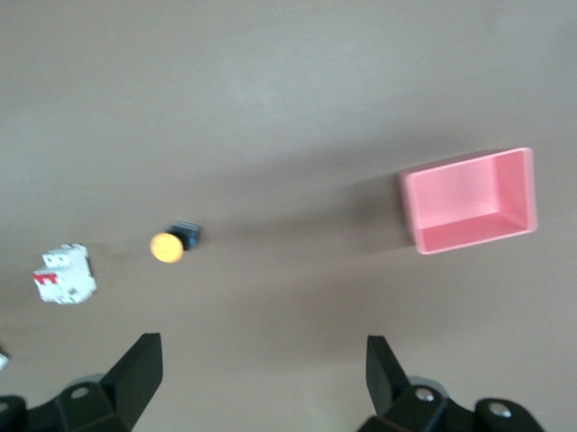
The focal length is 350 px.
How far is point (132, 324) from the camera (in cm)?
57.1
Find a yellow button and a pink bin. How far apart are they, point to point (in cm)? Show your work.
Yellow button: at (167, 249), depth ≈ 44.6 cm
Pink bin: at (470, 200), depth ≈ 49.6 cm
Offset across the image ≈ 42.0 cm
Depth offset = 49.6 − 44.6 = 5.0 cm
Total distance = √(offset across the image² + depth offset²) = √(42.0² + 5.0²) = 42.3 cm
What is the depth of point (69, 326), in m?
0.576
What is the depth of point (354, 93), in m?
0.464
